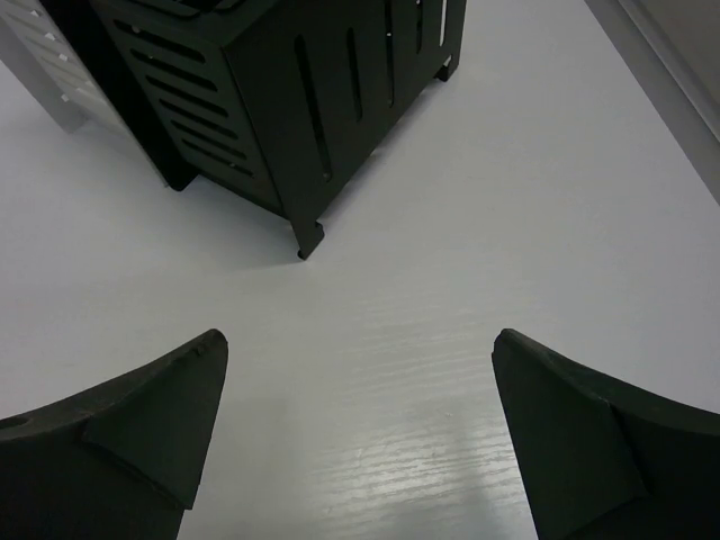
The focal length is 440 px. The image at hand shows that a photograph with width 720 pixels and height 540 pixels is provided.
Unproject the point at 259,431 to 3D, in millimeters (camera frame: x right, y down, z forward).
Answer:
(-50, 75, 207)

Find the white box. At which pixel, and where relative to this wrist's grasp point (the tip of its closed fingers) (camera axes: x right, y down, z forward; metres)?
(45,68), offset (-0.200, -0.153, 0.127)

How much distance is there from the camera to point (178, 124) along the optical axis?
22.3cm

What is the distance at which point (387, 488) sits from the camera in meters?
0.191

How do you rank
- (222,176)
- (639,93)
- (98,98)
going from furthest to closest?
(639,93)
(98,98)
(222,176)

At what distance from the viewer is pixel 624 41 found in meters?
0.339

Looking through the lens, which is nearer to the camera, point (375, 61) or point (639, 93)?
point (375, 61)

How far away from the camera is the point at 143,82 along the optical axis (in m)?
0.208

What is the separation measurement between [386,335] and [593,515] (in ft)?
0.477

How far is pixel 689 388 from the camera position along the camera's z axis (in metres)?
0.202

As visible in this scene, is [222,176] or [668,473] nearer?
[668,473]

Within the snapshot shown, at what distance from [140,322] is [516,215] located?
0.723 feet

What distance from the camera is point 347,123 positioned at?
0.220 meters

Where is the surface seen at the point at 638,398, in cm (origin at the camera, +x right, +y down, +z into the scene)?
(5.4, 2.5, 8.7)

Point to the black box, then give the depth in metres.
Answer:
(282, 113), 0.179 metres

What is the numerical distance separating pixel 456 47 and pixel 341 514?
286 mm

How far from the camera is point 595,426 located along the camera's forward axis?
0.277 feet

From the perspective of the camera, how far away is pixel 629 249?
240mm

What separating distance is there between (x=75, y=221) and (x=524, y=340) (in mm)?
280
